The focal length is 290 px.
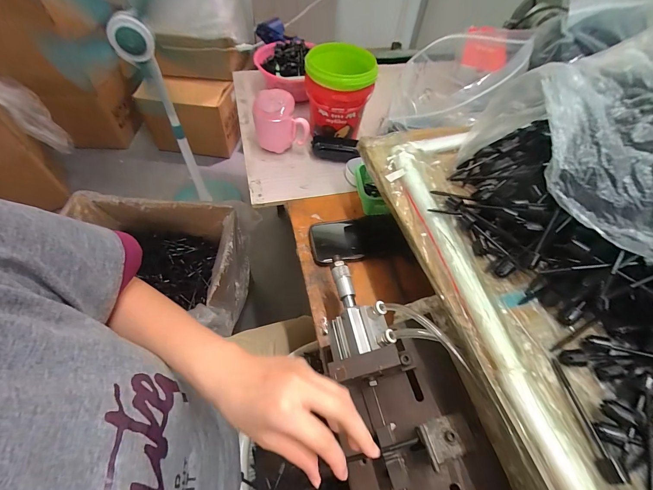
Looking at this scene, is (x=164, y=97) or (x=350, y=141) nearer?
(x=350, y=141)

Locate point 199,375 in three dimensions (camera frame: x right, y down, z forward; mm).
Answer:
(-111, 114, 256)

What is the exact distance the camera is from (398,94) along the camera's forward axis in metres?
0.52

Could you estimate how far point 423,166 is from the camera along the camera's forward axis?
0.39 meters

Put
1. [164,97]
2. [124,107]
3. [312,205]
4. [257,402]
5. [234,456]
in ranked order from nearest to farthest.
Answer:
1. [257,402]
2. [234,456]
3. [312,205]
4. [164,97]
5. [124,107]

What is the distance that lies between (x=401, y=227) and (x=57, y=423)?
13.22 inches

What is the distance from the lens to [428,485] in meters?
0.28

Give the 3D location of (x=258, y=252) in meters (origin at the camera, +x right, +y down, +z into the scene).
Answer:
(-0.353, 0.041, 1.519)

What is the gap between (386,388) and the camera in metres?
0.34

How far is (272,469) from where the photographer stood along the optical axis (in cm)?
44.4

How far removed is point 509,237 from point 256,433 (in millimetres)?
310

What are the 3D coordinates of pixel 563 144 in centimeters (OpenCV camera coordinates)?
(20.8, -8.8, 25.7)

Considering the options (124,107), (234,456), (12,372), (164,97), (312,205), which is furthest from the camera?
(124,107)

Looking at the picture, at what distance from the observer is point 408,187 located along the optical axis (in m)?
0.37

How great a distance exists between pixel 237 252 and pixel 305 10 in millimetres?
888

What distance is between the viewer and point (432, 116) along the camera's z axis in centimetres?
48.4

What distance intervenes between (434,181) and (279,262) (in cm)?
121.8

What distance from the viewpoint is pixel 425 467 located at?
0.29m

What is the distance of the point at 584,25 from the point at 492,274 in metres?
0.41

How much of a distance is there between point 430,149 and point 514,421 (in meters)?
0.33

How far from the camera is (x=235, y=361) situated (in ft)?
0.87

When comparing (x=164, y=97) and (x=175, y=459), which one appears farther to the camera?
(x=164, y=97)

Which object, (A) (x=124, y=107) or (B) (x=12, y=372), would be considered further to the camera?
(A) (x=124, y=107)
